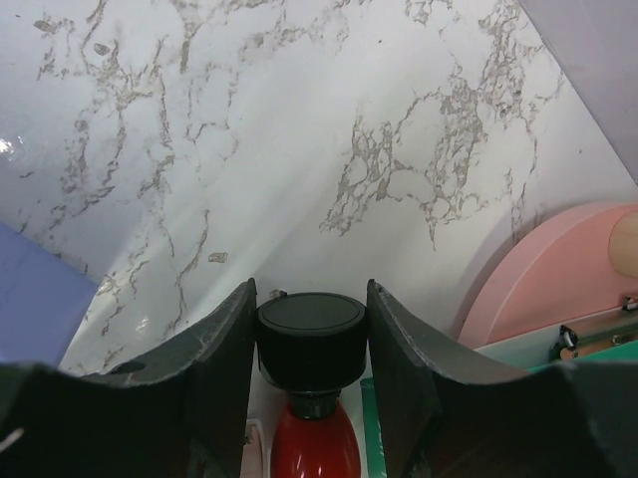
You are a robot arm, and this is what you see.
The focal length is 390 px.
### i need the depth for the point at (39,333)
It's about 5.1 in away.

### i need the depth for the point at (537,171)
It's about 7.6 in away.

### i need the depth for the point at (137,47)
It's about 5.2 in away.

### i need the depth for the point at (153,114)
It's about 5.3 in away.

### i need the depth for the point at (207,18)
It's about 5.4 in away.

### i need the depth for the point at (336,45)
It's about 6.0 in away.

